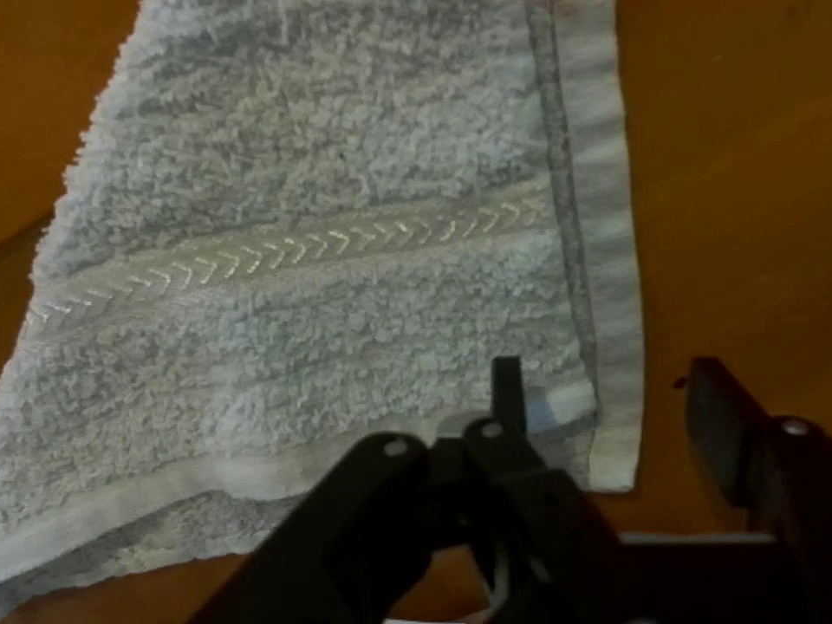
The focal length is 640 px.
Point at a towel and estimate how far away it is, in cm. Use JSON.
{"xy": [341, 228], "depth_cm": 17.0}
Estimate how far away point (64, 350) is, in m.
0.18
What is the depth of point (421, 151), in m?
0.16
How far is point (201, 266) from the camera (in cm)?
17.0
